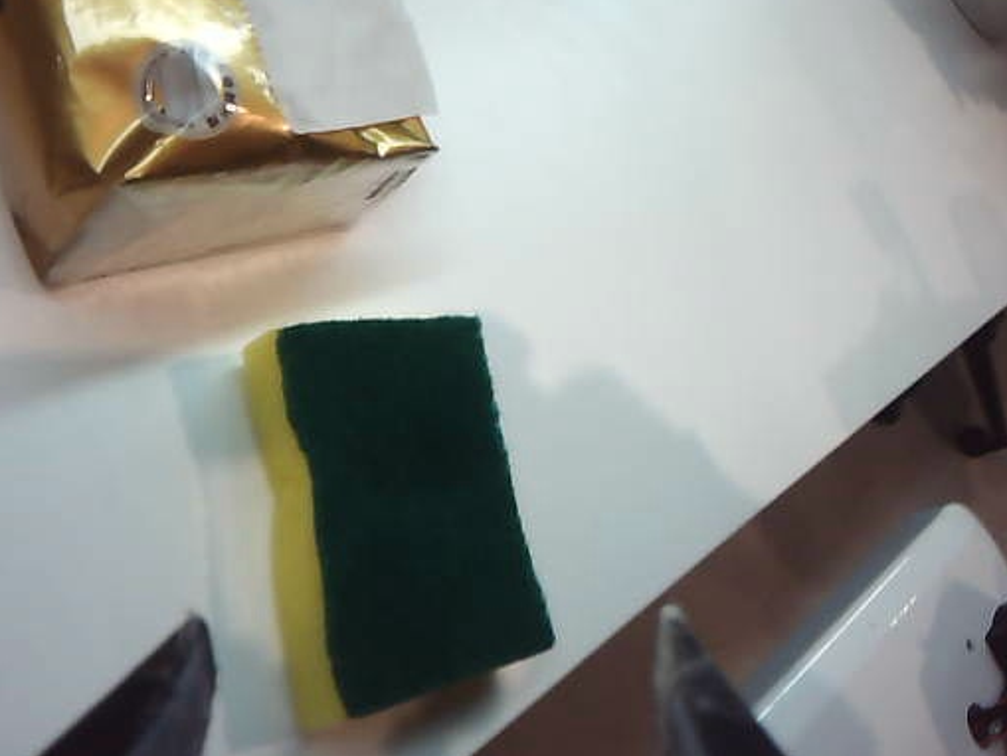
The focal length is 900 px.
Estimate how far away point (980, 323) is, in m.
0.589
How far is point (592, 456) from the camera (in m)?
0.333
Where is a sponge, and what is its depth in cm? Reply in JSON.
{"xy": [410, 596], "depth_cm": 23.7}
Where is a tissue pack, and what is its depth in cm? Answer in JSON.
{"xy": [145, 143], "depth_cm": 20.1}
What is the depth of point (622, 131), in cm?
41.5
